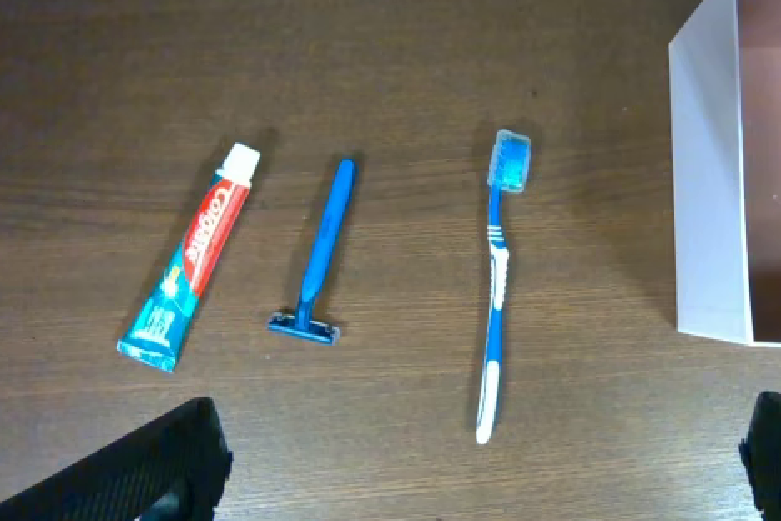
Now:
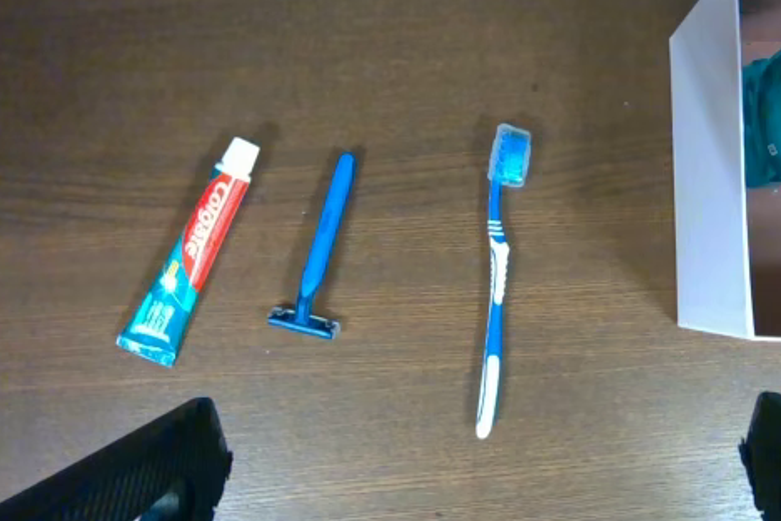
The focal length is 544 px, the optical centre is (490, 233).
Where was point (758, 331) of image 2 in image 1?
[757, 336]
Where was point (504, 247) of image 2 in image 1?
[504, 253]
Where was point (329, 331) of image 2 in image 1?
[329, 336]
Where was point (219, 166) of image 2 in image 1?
[220, 171]
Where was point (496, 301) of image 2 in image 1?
[496, 306]
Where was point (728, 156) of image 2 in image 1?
[727, 162]
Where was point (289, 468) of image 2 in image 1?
[289, 473]
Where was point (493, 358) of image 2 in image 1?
[493, 363]
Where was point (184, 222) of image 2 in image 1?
[185, 228]
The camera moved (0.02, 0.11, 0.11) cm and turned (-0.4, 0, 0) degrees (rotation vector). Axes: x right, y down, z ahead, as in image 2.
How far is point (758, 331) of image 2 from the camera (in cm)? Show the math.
Match in image 1: (757, 336)
Lens distortion: small
Without the rotation = (757, 336) rotated by (0.4, 0, 0) degrees = (757, 332)
Parallax in x = 757 - 758 = -1 px, too small to triangulate
Depth by eye ~ 33.5 cm
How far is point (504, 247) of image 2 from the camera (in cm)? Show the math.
Match in image 1: (504, 253)
Lens distortion: small
Without the rotation = (504, 253) rotated by (0.4, 0, 0) degrees = (504, 249)
Parallax in y = 249 - 247 = 2 px, too small to triangulate
Depth by eye ~ 33.2 cm
